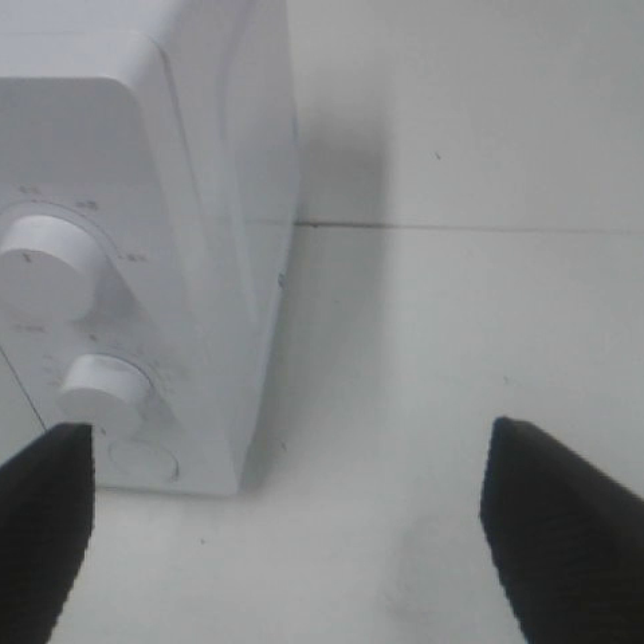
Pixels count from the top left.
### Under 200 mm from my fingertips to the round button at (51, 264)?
yes

